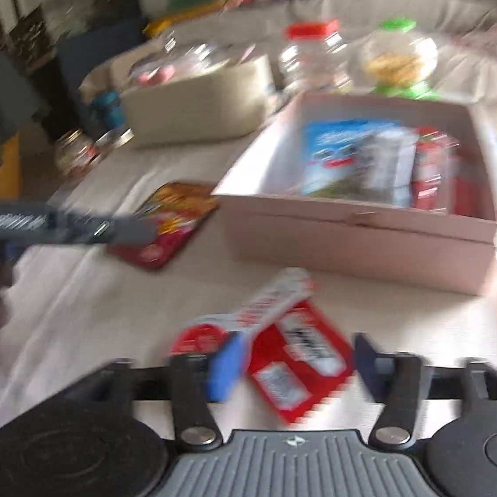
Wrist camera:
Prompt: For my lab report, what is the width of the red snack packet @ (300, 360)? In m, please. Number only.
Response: 0.060

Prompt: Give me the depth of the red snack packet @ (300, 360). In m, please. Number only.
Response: 0.190

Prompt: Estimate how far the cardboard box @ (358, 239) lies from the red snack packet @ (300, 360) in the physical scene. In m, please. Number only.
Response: 0.088

